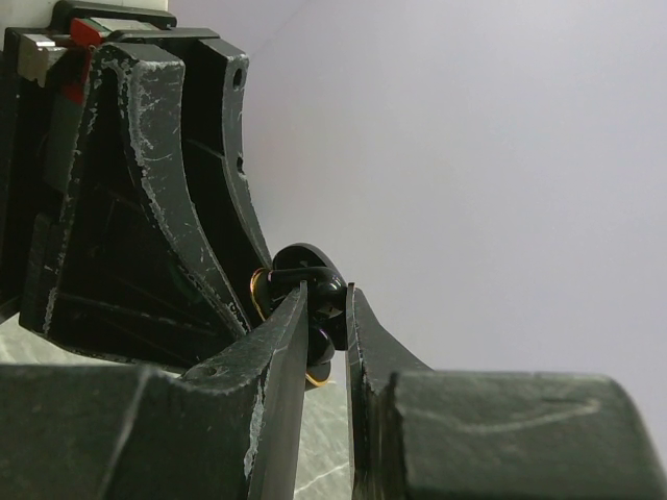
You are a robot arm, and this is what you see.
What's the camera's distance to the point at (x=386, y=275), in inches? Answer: 31.0 inches.
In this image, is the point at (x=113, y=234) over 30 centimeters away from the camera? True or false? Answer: False.
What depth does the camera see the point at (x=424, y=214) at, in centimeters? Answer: 75.7 centimeters.
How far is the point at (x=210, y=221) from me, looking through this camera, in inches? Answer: 6.2 inches.
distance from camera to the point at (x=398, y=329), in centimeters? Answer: 78.1 centimeters.
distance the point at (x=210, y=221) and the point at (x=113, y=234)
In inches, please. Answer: 1.4 inches.
